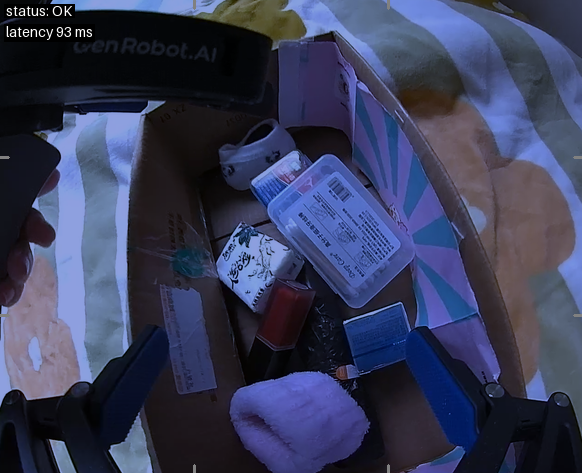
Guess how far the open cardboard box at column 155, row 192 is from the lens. ~0.182 m
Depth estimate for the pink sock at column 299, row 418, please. ~0.113 m
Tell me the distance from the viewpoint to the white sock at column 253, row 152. ~0.224 m
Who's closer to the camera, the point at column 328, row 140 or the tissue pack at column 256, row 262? The tissue pack at column 256, row 262
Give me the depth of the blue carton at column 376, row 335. ~0.154 m
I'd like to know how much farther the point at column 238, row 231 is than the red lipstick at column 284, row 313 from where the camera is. ~0.042 m
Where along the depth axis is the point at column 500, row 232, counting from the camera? ~0.184 m
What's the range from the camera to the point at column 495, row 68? ~0.194 m
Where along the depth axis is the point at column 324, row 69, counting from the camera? ~0.196 m
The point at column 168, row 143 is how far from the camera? ~0.222 m
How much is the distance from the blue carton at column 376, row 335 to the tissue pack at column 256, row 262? ~0.091 m
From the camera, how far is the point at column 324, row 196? ~0.172 m
